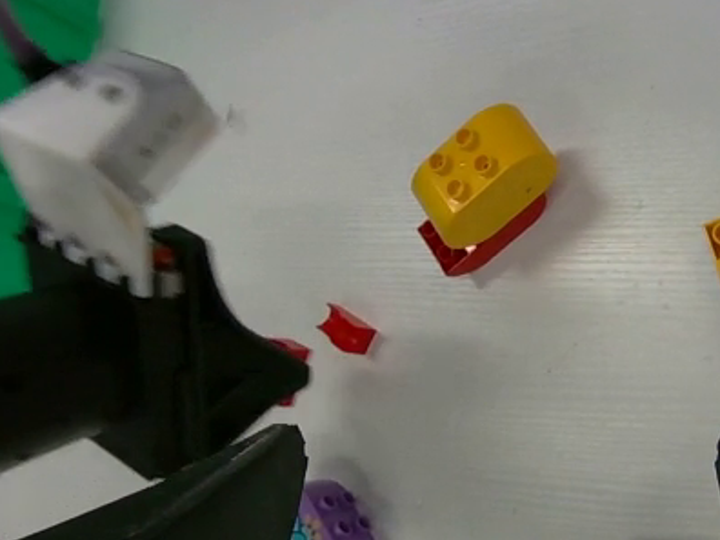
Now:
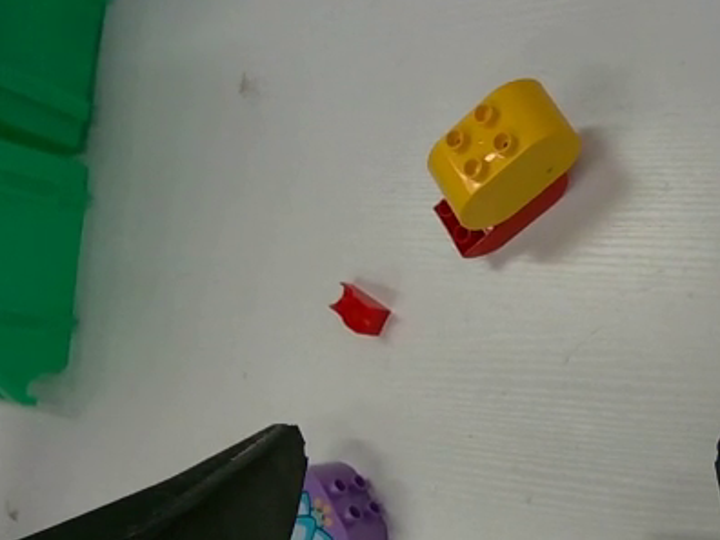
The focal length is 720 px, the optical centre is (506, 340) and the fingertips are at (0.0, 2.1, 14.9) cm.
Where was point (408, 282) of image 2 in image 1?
[393, 302]
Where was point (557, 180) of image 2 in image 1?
[536, 200]
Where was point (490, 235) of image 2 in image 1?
[472, 253]
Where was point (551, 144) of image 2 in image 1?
[530, 165]
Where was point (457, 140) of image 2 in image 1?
[439, 163]
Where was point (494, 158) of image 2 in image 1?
[475, 179]
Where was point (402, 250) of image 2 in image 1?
[387, 270]
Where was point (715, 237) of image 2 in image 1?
[688, 251]
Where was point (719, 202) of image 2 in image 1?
[690, 218]
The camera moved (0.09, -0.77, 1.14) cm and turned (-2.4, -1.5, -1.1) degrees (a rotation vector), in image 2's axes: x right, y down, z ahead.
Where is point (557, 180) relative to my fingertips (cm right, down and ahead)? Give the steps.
Match in image 1: (536, 200)
Lens distortion: small
With the camera's turn undone = (536, 200) rotated by (2.4, 1.5, 1.1) degrees = (558, 169)
Disparity in y = 169 - 180 = -11 px
Pixels from centre = 169 - 340 = -171 px
Depth = (focal length * move down - pixels from centre * move ahead) / disparity = (720 * (-0.77) - (-171) * 1.14) / (-11) = (-554.4 - (-194.94)) / (-11) = -359.46 / (-11) = 32.7 cm
Right of the camera = (x - centre x) * depth / focal length = (557 - 506) * 32.7 / 720 = 2.3 cm
Down from the camera = (y - centre y) * depth / focal length = (180 - 340) * 32.7 / 720 = -7.3 cm
From the fingertips = (right, down, depth) - fingertips = (2.3, -7.3, 32.7) - (0.0, 2.1, 14.9) = (2.3, -9.4, 17.8) cm
Is that point where the fingertips would close? no
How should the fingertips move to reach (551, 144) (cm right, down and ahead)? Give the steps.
Match in image 1: (530, 165)
Lens distortion: small
With the camera's turn undone = (530, 165) rotated by (2.4, 1.5, 1.1) degrees = (553, 133)
Disparity in y = 133 - 144 = -11 px
Pixels from centre = 133 - 340 = -207 px
Depth = (focal length * move down - pixels from centre * move ahead) / disparity = (720 * (-0.77) - (-207) * 1.14) / (-11) = (-554.4 - (-235.98)) / (-11) = -318.42 / (-11) = 28.9 cm
Right of the camera = (x - centre x) * depth / focal length = (551 - 506) * 28.9 / 720 = 1.8 cm
Down from the camera = (y - centre y) * depth / focal length = (144 - 340) * 28.9 / 720 = -7.9 cm
From the fingertips = (right, down, depth) - fingertips = (1.8, -7.9, 28.9) - (0.0, 2.1, 14.9) = (1.8, -10.0, 14.0) cm
Is that point where the fingertips would close? no
